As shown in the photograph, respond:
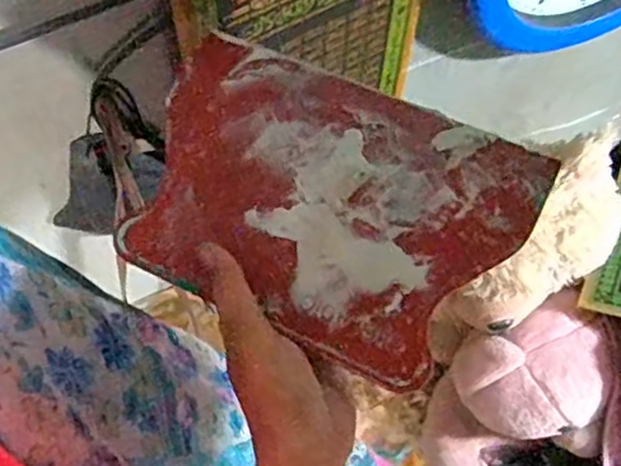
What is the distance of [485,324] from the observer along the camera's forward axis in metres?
0.722

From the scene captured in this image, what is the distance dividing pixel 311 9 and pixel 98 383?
27.5 centimetres

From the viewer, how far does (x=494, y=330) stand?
0.722 metres

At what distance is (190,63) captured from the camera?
0.412 metres

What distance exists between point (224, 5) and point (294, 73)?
0.065 m

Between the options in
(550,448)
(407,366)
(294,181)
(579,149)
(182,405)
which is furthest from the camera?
(550,448)

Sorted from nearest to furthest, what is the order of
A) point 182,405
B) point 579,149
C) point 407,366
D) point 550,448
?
point 407,366 < point 182,405 < point 579,149 < point 550,448

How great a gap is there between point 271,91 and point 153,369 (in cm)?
18.7

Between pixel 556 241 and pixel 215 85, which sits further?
pixel 556 241

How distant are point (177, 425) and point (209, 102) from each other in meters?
0.204

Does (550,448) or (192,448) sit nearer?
(192,448)

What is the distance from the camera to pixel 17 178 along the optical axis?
0.562m

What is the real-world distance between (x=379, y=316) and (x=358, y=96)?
12.4 centimetres

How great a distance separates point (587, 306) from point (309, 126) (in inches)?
17.10

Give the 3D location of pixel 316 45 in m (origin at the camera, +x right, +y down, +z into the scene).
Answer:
(0.004, -0.136, 0.516)

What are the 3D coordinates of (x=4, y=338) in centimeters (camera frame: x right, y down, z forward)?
(-15.1, 5.2, 35.5)

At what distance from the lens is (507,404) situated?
2.406 ft

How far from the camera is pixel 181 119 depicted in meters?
0.405

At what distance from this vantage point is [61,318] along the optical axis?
0.391 m

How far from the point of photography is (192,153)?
0.397 m

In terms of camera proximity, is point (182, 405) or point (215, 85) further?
point (182, 405)

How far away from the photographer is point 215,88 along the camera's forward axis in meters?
0.407

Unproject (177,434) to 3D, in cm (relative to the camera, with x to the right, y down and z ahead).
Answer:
(-8.4, 12.8, 45.4)
